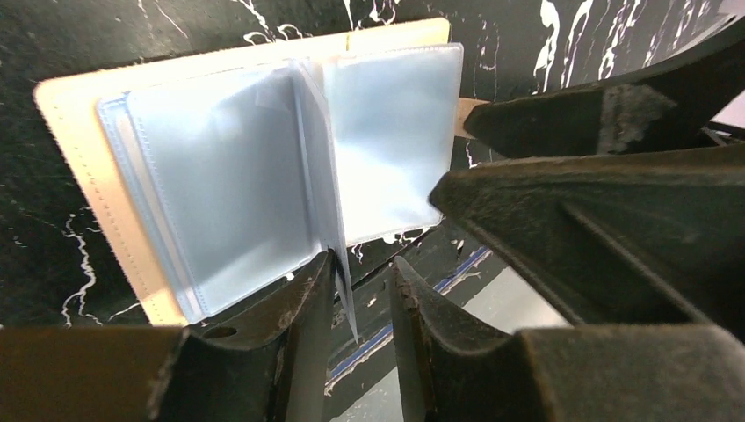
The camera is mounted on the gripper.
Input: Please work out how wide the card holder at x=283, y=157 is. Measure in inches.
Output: Best guess: 2.8 in.
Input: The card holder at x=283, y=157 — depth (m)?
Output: The card holder at x=283, y=157 sits about 0.154 m away.
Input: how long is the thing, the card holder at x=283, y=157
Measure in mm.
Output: I make the card holder at x=283, y=157 about 136 mm.
